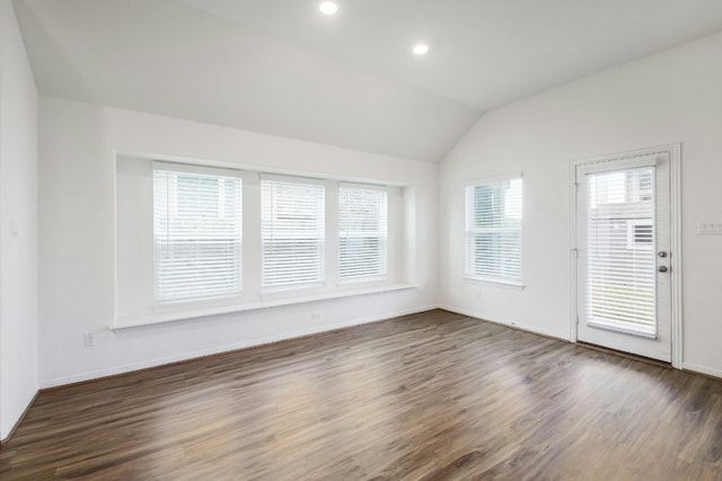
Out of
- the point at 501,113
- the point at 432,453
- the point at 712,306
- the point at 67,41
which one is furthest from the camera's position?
the point at 501,113

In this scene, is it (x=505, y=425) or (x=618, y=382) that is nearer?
(x=505, y=425)

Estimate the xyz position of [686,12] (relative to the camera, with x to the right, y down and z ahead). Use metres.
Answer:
(2.68, -1.88, 2.72)

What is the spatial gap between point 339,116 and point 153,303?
3023 millimetres

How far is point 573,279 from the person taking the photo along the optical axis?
4.00 m

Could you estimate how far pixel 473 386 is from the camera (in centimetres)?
290

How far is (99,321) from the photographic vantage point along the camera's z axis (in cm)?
308

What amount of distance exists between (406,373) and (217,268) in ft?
8.16

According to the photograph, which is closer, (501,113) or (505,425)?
(505,425)

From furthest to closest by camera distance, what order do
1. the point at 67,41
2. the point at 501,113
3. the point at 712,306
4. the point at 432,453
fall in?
the point at 501,113 > the point at 712,306 > the point at 67,41 > the point at 432,453

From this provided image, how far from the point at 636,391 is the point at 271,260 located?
3985 millimetres

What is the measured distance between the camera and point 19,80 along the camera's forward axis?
7.89ft

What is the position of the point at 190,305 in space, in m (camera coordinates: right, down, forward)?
(-1.97, 0.75, 3.80)

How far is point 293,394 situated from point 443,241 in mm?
3806

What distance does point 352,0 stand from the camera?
2.53 meters

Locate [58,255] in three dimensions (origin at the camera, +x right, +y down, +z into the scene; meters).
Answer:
(-2.68, 0.13, 2.92)

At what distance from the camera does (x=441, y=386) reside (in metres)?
2.90

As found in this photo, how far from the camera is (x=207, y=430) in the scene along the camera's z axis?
227cm

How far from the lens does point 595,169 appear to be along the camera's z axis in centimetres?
379

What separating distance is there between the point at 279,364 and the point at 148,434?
4.32 ft

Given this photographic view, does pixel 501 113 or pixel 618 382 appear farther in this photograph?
pixel 501 113

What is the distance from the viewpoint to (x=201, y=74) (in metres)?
3.11

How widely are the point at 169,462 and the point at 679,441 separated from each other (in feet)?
10.5
